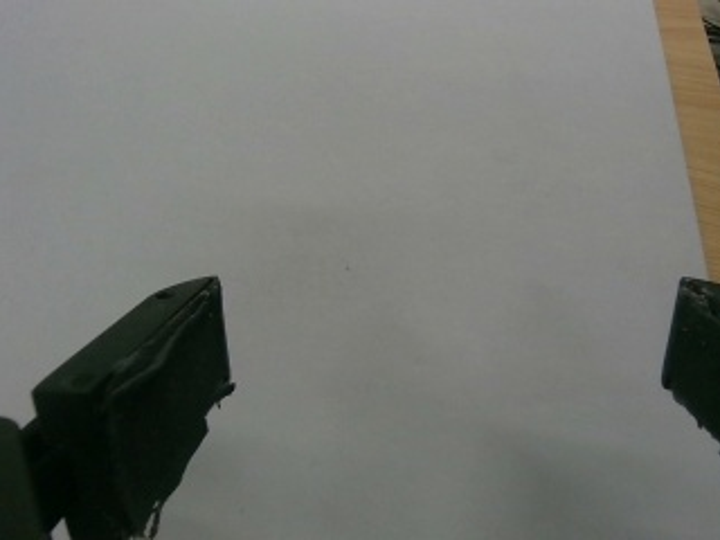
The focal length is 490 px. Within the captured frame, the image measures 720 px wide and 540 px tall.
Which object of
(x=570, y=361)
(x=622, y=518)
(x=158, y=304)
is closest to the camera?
(x=158, y=304)

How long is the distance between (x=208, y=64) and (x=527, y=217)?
152 mm

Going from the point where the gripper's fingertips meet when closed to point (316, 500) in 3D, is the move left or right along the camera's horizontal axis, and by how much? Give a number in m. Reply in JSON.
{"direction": "left", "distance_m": 0.029}

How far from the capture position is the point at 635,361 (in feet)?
0.451

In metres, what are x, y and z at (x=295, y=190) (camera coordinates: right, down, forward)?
(-0.022, -0.028, 0.176)

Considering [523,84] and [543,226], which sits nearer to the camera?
[543,226]

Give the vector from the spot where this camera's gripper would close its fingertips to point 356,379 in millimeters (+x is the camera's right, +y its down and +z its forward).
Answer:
(-19, 23, 23)

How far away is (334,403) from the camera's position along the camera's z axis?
131 mm

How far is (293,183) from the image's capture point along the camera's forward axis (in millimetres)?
177

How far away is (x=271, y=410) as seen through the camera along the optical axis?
13.0cm

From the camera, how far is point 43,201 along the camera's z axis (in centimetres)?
17.2

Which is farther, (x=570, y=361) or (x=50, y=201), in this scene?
(x=50, y=201)

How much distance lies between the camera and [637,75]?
222 millimetres

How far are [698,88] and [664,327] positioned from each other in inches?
6.71

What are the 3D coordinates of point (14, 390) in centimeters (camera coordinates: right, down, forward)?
(-8.9, 3.1, 13.3)

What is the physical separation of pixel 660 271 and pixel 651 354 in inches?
1.32

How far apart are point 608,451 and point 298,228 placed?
11.3 cm

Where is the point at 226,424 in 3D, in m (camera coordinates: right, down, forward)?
(-0.034, 0.039, 0.128)

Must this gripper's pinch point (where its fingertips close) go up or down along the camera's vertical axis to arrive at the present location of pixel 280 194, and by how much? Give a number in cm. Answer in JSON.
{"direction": "up", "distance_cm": 3.3}

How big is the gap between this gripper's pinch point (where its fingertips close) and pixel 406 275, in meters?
0.044

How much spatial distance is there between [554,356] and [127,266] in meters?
0.132

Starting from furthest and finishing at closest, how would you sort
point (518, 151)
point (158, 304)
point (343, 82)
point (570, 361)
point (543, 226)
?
point (343, 82) > point (518, 151) > point (543, 226) > point (570, 361) > point (158, 304)

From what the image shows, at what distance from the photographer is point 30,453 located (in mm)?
60

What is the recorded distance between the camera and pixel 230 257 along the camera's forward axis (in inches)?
6.22

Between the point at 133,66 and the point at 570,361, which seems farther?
the point at 133,66

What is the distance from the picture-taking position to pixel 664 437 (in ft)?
0.408

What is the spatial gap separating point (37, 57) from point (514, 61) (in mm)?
211
